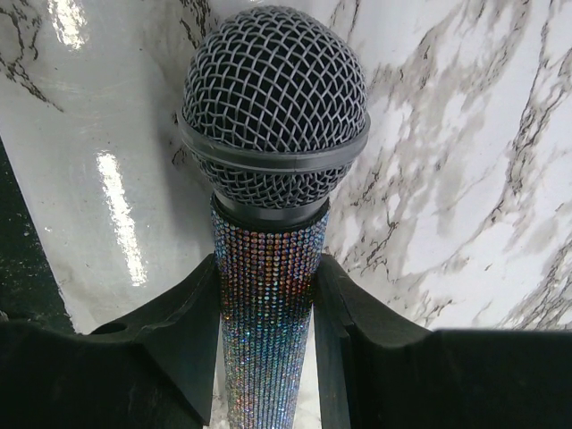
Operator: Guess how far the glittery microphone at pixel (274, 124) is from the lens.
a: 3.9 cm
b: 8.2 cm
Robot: b
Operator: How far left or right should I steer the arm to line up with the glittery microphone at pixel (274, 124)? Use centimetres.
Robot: 0.3 cm to the right
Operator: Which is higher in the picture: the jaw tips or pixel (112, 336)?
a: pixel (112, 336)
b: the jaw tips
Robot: b
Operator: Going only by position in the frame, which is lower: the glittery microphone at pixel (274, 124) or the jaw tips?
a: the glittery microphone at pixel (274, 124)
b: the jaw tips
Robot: b
